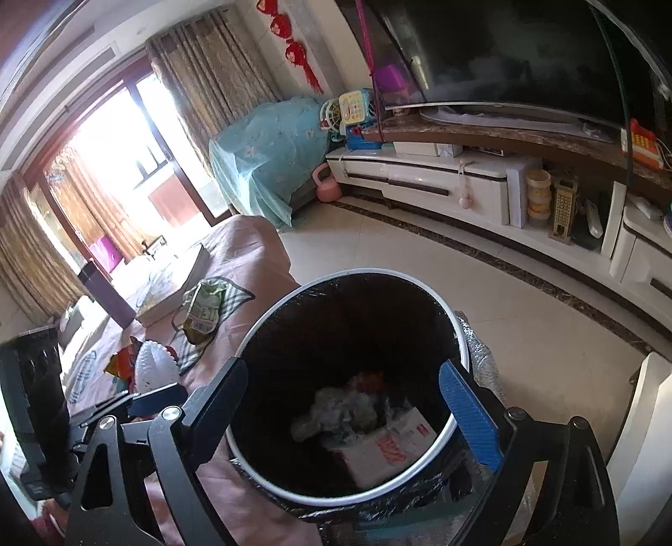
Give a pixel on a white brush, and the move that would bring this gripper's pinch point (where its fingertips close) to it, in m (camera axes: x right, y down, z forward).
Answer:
(156, 370), offset (-0.219, 0.060, 0.107)

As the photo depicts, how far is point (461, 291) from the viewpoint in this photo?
0.786m

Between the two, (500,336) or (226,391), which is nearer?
(226,391)

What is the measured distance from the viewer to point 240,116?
190.1 cm

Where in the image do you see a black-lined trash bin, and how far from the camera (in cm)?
(462, 336), 15.4 cm

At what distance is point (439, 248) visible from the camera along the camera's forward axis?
3.207 ft

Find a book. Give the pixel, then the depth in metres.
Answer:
(177,286), 0.411 metres

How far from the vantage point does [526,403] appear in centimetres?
45.9

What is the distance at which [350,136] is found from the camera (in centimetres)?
128.7

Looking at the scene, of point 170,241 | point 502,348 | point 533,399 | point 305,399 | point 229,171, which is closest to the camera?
point 305,399

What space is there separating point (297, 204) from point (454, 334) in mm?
1632

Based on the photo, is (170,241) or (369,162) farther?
(170,241)

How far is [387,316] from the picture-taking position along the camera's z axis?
249 millimetres

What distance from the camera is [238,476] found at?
0.512 ft

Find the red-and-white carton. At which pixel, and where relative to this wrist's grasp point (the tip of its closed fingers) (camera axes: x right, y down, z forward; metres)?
(391, 445), offset (0.046, 0.113, 0.081)

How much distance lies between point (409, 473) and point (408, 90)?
1306 millimetres

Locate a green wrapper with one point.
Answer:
(204,311)

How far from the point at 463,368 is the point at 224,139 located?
7.361 ft

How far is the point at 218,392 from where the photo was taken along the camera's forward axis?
0.274 feet

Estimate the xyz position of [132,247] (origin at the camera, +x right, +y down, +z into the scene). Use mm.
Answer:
(-3085, -611, 2863)

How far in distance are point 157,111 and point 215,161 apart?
3.120 ft

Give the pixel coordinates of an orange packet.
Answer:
(122,361)

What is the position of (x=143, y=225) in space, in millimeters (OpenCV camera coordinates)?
(-2891, -923, 2880)
